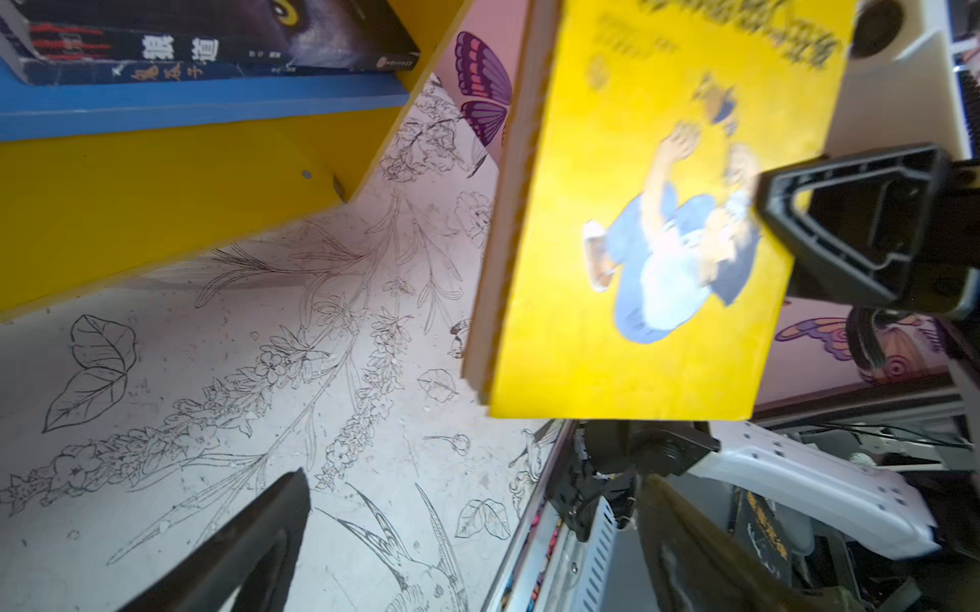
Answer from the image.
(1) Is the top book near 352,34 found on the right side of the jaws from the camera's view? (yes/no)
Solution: no
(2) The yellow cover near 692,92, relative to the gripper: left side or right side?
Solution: Right.
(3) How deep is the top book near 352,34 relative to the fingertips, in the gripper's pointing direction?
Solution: About 20.8 cm.
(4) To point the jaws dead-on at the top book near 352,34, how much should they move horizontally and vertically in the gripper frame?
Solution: In the end effector's frame, pointing the fingers straight at the top book near 352,34 calls for a shift of 7.2 cm left and 13.1 cm up.
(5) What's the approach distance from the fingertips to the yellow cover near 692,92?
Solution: Close to 8.1 cm.
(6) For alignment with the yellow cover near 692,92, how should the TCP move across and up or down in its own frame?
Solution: The gripper should go 8.3 cm right and 9.5 cm up.
